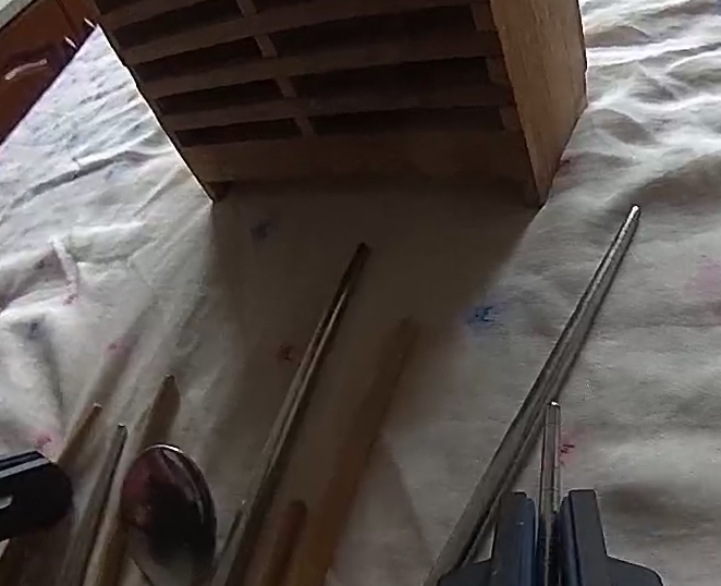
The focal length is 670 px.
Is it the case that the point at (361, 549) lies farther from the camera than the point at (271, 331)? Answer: no
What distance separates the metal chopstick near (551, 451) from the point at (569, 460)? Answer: roughly 0.5 cm
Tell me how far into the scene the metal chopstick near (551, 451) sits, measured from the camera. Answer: roughly 13.7 cm
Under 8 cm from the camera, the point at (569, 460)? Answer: no
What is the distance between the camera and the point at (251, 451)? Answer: roughly 17.1 cm
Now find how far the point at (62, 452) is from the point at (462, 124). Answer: roughly 15.9 cm
